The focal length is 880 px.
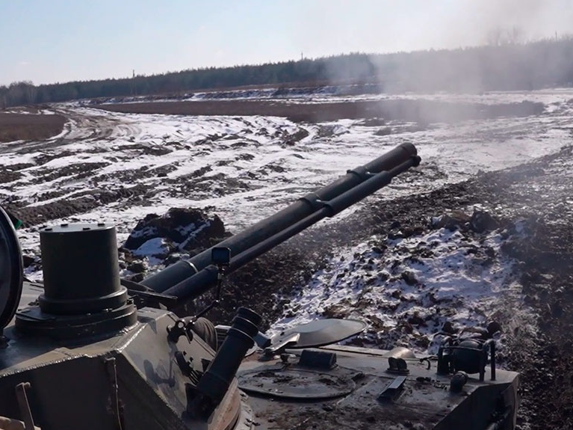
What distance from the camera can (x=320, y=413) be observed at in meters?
5.05

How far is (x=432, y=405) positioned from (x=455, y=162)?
16039 mm

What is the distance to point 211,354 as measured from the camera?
4898mm

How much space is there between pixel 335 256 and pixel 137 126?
26.8 meters

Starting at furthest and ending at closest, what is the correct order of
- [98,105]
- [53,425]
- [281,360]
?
[98,105]
[281,360]
[53,425]

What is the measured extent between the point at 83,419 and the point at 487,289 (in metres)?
8.49

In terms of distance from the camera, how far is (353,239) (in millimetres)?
13953

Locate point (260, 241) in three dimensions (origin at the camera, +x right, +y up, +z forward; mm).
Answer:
(-193, -193, 6515)

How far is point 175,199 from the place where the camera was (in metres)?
18.6

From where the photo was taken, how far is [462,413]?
5.38 m

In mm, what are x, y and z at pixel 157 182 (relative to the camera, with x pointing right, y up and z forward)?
(-3040, 773, 20700)

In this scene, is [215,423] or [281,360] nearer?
[215,423]

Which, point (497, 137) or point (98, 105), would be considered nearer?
point (497, 137)

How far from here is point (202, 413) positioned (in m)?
4.31

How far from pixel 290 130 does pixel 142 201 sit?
15075 millimetres

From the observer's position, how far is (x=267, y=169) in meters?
22.1

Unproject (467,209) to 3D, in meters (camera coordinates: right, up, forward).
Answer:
(3.05, 0.10, 14.99)

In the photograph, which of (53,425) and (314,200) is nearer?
(53,425)

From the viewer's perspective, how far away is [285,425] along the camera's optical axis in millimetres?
4873

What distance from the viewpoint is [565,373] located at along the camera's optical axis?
9519 millimetres

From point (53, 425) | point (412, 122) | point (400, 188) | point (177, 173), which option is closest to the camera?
point (53, 425)

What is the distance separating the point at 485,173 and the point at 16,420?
15.9 metres

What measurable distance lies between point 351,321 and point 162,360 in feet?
8.76
